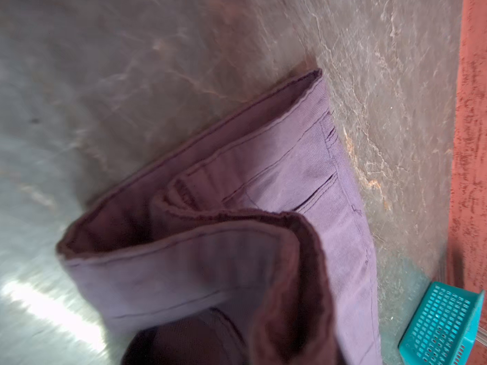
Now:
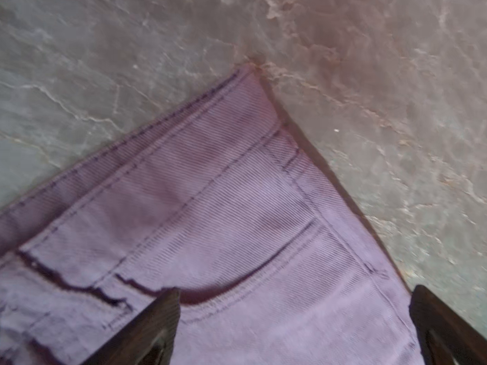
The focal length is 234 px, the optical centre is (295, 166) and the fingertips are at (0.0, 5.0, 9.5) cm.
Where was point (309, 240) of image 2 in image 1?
[328, 187]
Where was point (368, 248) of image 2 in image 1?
[355, 195]
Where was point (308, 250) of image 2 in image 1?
[327, 194]
